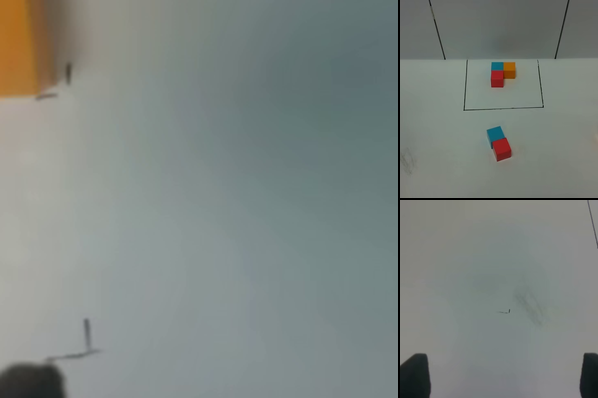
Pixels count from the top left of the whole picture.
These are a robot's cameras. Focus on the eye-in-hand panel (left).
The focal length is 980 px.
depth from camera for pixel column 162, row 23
Roughly 30.7 cm.
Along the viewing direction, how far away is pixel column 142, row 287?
I'd estimate 31.7 cm.
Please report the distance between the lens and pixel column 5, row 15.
Estimated at 26.5 cm.
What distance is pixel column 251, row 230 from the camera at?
I'd say 31.4 cm.
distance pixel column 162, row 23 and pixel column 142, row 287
My estimate is 8.3 cm.
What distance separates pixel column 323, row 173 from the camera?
Somewhere near 31.2 cm.
